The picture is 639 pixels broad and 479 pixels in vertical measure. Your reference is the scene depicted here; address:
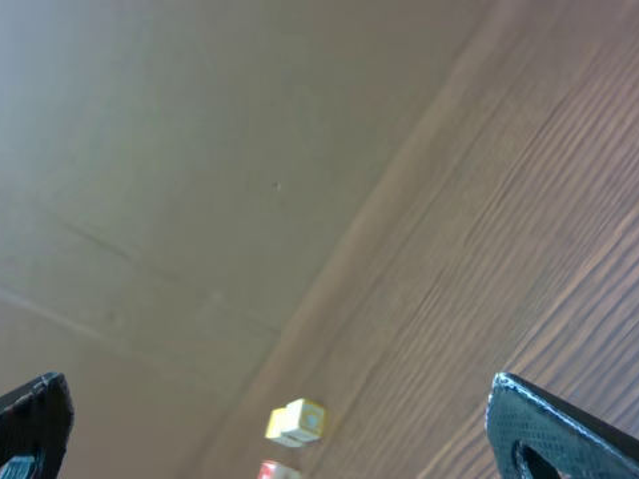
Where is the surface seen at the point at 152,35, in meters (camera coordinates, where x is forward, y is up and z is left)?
(0.521, 0.257, 0.210)

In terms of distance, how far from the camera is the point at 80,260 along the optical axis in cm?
58.5

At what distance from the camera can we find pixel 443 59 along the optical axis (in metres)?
0.599

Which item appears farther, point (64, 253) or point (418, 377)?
point (64, 253)

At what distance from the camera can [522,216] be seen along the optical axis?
0.339m

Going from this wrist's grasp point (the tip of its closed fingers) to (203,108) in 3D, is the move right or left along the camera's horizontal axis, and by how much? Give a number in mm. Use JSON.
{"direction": "left", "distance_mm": 145}

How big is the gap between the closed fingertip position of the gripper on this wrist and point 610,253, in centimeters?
24.5

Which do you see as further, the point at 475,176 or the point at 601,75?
the point at 475,176

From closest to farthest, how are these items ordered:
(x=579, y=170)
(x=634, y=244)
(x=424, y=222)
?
(x=634, y=244), (x=579, y=170), (x=424, y=222)

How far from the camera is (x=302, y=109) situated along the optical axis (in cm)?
58.4

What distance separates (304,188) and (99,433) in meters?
0.520

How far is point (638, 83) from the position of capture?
307 mm

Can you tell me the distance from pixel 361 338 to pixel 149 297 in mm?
338

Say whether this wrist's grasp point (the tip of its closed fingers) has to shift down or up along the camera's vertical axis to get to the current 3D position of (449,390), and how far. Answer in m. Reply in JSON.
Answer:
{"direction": "down", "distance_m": 0.072}

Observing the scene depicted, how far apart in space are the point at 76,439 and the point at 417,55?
0.786 m

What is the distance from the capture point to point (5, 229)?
55.3 centimetres

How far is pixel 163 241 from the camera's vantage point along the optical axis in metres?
0.600

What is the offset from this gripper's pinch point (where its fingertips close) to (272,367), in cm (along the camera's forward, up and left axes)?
(53.5, -15.4, 6.0)

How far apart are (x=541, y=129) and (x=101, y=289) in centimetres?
57.4

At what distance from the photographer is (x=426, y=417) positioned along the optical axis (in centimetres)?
32.1

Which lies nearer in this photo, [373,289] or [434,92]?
[373,289]

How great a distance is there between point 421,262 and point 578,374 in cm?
19.4

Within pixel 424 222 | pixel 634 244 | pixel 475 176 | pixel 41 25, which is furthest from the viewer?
pixel 41 25

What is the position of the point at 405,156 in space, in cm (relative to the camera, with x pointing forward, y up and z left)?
(58.1, 11.0, -11.1)

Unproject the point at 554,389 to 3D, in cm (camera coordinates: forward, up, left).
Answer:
(25.0, -8.2, -12.9)

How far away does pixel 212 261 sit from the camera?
62.1cm

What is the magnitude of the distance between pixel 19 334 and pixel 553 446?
72.1cm
